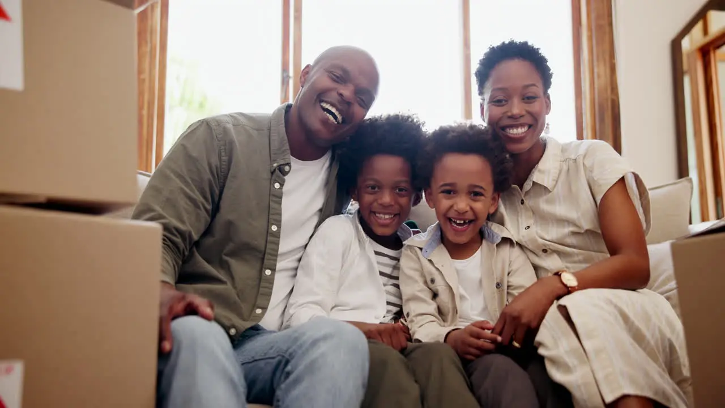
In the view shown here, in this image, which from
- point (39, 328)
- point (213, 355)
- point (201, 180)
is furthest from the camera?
point (201, 180)

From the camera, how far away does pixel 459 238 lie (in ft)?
4.41

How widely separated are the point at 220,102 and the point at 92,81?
8.62ft

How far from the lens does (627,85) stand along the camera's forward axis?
3062 mm

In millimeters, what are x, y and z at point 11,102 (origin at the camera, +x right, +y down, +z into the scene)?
(-361, -104, 585)

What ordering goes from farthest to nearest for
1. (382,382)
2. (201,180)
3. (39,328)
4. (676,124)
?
(676,124) > (201,180) > (382,382) > (39,328)

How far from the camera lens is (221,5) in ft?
10.7

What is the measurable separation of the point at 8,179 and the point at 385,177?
0.95 meters

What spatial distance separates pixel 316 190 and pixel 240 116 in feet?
0.85

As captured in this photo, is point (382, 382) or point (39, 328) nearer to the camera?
point (39, 328)

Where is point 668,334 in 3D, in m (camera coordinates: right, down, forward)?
(0.54, 0.23, 1.00)

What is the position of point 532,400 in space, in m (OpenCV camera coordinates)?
(0.29, 0.34, 0.98)

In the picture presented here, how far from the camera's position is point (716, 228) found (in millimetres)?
719

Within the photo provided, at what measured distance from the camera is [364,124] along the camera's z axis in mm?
1553

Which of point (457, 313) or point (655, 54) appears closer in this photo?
point (457, 313)

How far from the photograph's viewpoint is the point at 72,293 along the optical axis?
62cm

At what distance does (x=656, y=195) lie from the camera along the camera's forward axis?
71.2 inches

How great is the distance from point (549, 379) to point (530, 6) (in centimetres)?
288

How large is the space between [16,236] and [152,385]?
0.24 m

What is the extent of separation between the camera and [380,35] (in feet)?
11.0

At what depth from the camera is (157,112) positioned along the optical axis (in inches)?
119

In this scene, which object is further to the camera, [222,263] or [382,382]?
[222,263]

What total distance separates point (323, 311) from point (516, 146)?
2.06 feet
